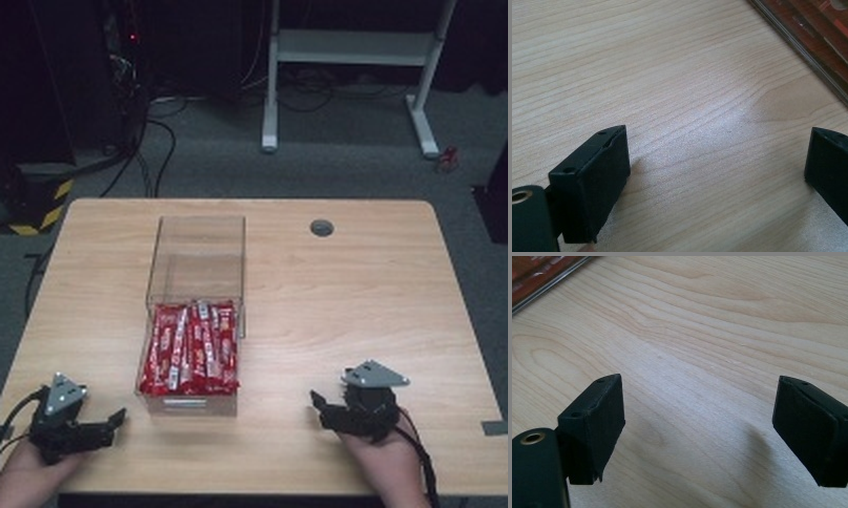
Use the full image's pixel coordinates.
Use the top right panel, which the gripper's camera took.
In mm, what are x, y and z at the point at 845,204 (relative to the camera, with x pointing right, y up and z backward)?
(59, -28, -77)

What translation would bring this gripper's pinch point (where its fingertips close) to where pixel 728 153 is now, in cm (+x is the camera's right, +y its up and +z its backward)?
(1.1, -0.9, -2.3)

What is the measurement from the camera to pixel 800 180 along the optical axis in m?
0.129

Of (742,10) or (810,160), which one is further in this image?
(742,10)

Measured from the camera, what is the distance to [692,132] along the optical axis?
14.1 cm

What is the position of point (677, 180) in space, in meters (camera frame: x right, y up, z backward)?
(-0.001, -0.031, -0.130)

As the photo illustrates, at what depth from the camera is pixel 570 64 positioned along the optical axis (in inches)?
6.25

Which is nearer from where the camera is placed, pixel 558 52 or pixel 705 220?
pixel 705 220

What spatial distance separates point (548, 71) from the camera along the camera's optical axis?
0.514 feet

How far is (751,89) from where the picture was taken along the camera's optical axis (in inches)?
6.00

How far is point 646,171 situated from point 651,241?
36 mm

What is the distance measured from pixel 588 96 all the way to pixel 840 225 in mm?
167

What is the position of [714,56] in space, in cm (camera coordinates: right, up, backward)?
(2.5, 5.0, -16.3)

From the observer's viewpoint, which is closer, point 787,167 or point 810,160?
point 810,160

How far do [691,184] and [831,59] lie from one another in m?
0.131

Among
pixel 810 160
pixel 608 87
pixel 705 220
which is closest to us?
pixel 810 160

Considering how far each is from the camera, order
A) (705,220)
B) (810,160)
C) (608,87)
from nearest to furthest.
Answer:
(810,160), (705,220), (608,87)

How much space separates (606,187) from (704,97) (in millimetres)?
90

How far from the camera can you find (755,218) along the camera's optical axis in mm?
122

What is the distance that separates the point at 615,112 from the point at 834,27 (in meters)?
0.165

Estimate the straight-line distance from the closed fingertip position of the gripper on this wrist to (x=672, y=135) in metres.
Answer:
0.035

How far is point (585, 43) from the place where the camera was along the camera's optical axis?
6.54 inches

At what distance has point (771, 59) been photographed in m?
0.163

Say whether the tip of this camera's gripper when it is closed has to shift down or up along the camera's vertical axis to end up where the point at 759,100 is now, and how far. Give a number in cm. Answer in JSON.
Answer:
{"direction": "up", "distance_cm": 2.5}

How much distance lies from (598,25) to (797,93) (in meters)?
0.152

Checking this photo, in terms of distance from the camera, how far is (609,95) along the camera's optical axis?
0.150 meters

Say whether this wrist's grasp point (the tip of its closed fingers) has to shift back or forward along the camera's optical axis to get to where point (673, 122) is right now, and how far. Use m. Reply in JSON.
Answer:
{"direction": "forward", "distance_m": 0.031}
